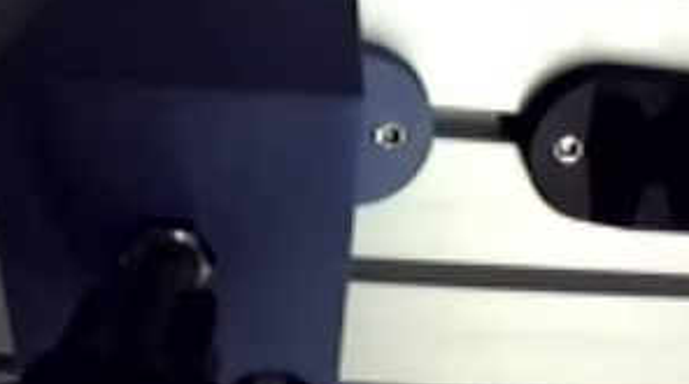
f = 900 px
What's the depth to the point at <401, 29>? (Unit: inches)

The depth is 8.9 inches.

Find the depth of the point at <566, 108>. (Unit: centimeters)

Depth: 22.8 centimeters.

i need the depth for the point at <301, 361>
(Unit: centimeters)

That's 19.0 centimeters.

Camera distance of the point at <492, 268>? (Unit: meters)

The camera is 0.271 meters from the point at <492, 268>.

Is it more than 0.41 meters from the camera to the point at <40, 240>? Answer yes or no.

No.

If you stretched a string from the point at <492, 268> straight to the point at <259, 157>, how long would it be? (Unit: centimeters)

12.4 centimeters

